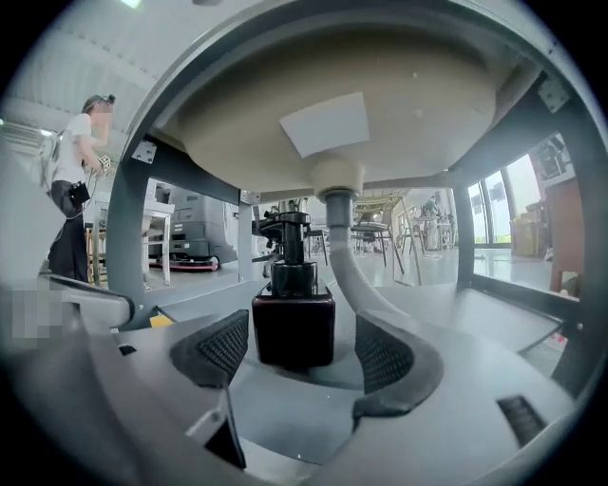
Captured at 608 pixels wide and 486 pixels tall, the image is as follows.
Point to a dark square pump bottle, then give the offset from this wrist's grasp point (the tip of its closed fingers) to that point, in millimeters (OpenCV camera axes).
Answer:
(294, 322), offset (1, 4, -13)

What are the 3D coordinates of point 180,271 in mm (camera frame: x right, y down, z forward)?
(-1099, 268, 1065)

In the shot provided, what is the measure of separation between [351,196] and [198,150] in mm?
229

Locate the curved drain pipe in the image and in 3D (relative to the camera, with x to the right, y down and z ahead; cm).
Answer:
(349, 261), at (6.2, 2.6, 18.1)

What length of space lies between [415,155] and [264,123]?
19.7 centimetres

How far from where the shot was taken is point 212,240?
126.0 cm

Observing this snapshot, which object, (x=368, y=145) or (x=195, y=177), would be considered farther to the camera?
(x=195, y=177)

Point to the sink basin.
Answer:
[399, 114]

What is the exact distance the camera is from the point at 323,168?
17.4cm

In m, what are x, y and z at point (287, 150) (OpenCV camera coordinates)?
(-0.018, -0.114, 0.161)

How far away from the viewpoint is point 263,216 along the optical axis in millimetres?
1153

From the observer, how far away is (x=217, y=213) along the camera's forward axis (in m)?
1.354

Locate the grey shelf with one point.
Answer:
(465, 308)

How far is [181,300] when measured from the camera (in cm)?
23.6

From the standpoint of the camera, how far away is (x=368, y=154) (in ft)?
0.518

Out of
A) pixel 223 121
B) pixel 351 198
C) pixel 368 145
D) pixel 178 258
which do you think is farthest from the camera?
pixel 178 258

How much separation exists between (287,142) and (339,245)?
147 mm

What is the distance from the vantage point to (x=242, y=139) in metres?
0.145

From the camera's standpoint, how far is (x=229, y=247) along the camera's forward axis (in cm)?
155.4

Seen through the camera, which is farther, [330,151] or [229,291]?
[229,291]

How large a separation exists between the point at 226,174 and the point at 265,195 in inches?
8.75
